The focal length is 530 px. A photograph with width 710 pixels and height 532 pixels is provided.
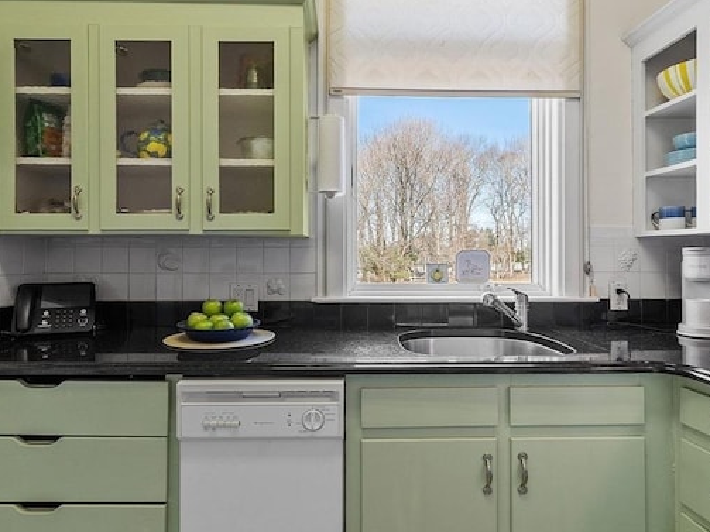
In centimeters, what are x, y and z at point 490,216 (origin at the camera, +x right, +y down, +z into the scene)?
(62, -23, 241)

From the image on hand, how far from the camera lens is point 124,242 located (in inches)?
91.0

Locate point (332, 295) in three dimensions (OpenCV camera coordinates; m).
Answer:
(-0.09, 0.13, 2.31)

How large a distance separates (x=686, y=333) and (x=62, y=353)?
2212 mm

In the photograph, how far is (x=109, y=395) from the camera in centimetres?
163

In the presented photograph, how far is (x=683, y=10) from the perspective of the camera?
189 cm

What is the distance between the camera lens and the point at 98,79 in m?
1.95

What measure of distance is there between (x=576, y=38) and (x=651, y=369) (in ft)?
4.76

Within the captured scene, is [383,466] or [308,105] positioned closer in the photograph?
[383,466]

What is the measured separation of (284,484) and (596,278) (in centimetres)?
157

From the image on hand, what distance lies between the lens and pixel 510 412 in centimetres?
163

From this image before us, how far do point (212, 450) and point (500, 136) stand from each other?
1.76 meters

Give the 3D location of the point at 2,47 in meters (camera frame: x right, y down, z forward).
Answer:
(-1.27, -0.79, 1.95)

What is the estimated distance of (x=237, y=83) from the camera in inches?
77.6

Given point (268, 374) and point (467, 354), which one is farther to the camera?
point (467, 354)

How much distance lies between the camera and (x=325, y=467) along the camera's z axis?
63.6 inches

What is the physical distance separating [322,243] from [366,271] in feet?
0.82

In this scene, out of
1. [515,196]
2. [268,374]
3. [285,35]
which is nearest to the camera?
[268,374]

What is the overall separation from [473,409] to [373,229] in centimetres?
102

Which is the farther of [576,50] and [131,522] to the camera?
[576,50]

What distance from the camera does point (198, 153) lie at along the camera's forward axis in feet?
6.41

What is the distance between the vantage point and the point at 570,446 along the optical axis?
5.32 ft

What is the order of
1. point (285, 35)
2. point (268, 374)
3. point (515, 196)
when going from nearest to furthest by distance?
point (268, 374) → point (285, 35) → point (515, 196)
